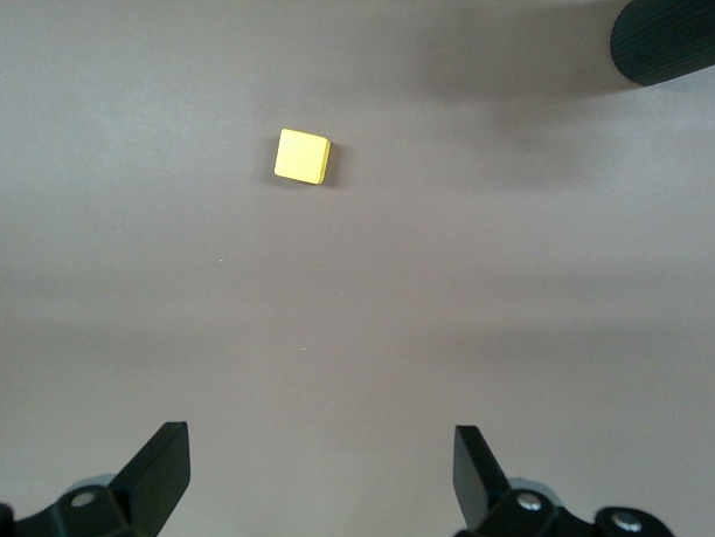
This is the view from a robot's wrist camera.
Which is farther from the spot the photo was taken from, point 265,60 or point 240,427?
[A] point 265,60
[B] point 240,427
B
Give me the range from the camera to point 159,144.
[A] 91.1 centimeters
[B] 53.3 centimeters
B
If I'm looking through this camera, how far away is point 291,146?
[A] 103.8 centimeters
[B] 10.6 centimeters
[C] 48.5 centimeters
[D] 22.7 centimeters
C
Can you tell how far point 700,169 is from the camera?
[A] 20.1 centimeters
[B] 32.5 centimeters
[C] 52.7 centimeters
C
